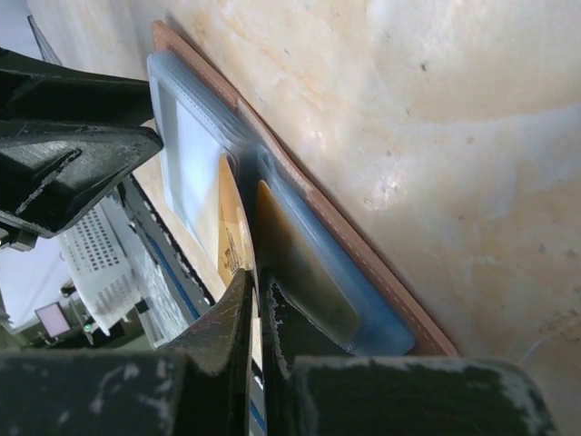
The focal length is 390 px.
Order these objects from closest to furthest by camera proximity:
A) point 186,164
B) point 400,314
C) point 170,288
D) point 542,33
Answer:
point 542,33
point 400,314
point 186,164
point 170,288

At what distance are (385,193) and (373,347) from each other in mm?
42

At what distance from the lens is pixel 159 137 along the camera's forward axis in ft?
0.563

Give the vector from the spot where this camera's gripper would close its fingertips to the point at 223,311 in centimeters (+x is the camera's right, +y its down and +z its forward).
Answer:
(-0.5, 0.2, -5.1)

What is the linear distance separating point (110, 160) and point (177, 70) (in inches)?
2.34

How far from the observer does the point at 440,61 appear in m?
0.068

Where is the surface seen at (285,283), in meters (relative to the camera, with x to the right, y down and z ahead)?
(-0.002, 0.024, 0.141)

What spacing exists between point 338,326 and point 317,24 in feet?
0.266

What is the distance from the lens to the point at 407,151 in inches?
3.24

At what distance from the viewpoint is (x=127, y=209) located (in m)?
0.464

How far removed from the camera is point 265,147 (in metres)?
0.126

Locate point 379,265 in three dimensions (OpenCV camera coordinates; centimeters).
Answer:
(2.3, 1.2, 10.3)

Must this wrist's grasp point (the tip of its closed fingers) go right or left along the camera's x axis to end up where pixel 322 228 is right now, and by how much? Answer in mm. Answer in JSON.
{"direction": "right", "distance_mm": 21}

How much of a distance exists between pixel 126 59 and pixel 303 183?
0.176 metres

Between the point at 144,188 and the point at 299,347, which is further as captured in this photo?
the point at 144,188

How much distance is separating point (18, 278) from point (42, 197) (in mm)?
4010

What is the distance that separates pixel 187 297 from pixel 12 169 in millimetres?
231

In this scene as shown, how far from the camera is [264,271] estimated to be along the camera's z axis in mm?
135

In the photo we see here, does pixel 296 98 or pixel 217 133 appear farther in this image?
pixel 217 133

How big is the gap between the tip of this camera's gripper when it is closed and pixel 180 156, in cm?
6.1

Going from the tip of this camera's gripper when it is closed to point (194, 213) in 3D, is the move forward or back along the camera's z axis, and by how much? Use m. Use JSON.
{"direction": "forward", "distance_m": 0.035}

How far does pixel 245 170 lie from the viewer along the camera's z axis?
132 mm

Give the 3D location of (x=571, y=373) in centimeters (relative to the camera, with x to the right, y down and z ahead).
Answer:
(5.0, 2.8, 7.2)

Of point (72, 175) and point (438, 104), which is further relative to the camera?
point (72, 175)

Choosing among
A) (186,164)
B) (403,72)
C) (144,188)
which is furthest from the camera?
(144,188)

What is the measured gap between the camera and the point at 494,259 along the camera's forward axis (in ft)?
0.247

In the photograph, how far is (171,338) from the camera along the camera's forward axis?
0.692 meters
